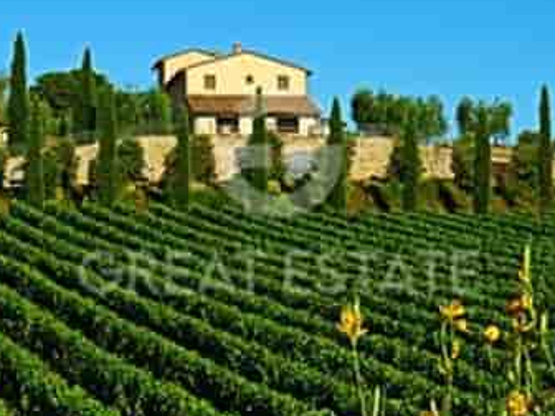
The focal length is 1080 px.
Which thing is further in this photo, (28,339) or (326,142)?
(326,142)

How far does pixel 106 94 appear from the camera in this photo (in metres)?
40.0

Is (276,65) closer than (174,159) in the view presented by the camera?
No

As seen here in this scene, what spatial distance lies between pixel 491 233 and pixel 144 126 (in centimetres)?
2050

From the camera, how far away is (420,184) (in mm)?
48594

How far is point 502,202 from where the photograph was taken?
159ft

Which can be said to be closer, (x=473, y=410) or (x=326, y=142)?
(x=473, y=410)

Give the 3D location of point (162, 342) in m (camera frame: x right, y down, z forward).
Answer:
(-1.63, 1.91, 15.46)

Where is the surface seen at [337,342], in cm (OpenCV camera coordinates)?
(92, 204, 1650)

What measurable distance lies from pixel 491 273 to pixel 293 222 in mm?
13005

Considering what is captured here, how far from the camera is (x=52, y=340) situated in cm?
1647

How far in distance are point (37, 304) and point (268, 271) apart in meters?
5.91

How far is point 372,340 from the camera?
52.2 feet

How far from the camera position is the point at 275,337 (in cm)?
1646

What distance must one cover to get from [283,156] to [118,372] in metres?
34.7

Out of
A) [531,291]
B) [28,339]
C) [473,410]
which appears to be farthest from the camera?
[28,339]

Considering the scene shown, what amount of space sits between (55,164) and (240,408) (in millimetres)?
31245

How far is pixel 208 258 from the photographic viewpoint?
89.1ft

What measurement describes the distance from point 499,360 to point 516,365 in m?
11.8

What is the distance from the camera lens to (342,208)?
4478 cm

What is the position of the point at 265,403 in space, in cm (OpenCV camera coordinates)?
(-14, 227, 1260)

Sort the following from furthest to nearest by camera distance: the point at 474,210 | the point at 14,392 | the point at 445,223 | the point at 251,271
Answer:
the point at 474,210, the point at 445,223, the point at 251,271, the point at 14,392

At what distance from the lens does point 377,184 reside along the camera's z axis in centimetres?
4923
